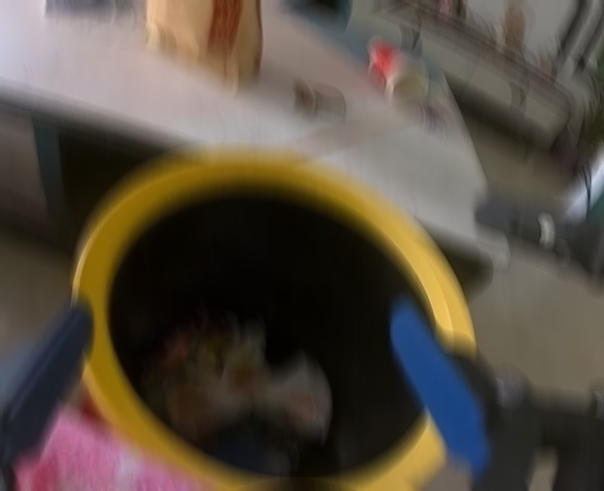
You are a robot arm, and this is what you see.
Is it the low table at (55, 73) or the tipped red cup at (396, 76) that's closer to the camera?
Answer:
low table
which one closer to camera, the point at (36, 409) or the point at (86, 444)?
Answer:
point at (36, 409)
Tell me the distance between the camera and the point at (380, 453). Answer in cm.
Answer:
24.7
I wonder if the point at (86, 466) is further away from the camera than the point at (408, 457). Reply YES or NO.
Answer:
NO
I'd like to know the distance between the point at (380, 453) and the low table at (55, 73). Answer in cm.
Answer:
58.3
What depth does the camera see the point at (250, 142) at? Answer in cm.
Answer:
46.5
